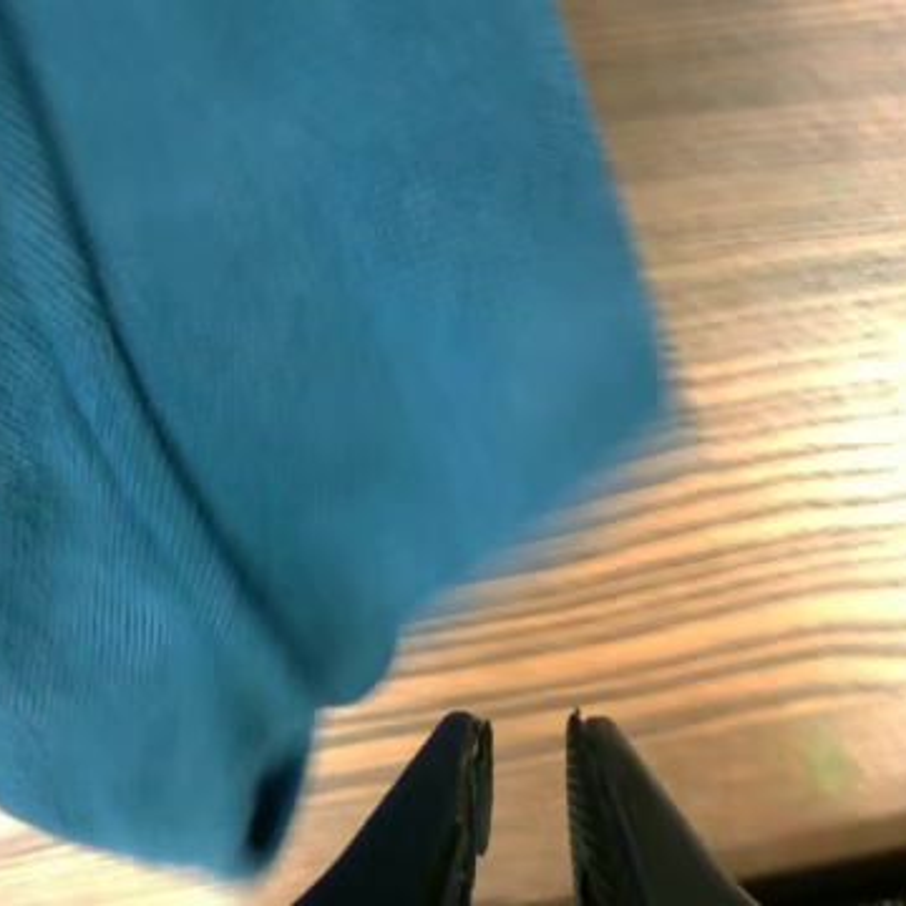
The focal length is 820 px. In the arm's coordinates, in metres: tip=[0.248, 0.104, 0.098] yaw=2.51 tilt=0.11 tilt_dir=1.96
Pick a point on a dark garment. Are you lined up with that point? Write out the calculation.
Dark garment: at (192, 338)
Going straight down, the gripper lands at: (486, 385)
Gap right in the picture: about -0.063 m
Gap up in the picture: about 0.015 m
Picture right, in the arm's axes = (cos(yaw), sin(yaw)) = (cos(2.51), sin(2.51)) = (-0.807, 0.590)
Picture up, in the arm's axes = (-sin(yaw), cos(yaw)) = (-0.590, -0.807)
Move = gap right * picture right + gap up * picture up = -0.063 * (-0.807, 0.590) + 0.015 * (-0.590, -0.807) = (0.042, -0.049) m
New position = tip + move = (0.248, 0.104) + (0.042, -0.049) = (0.290, 0.055) m
Length of the move = sqrt(0.042^2 + (-0.049)^2) = 0.065 m
Lined up (within 0.02 m)? 0.065 >= 0.02, so no
